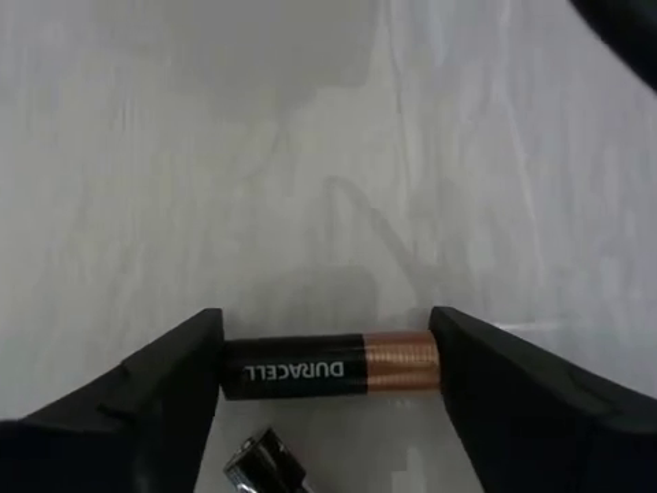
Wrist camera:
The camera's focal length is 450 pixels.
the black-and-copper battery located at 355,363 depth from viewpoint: 9.5 cm
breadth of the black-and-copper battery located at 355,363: 1.3 cm
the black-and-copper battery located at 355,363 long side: 4.7 cm
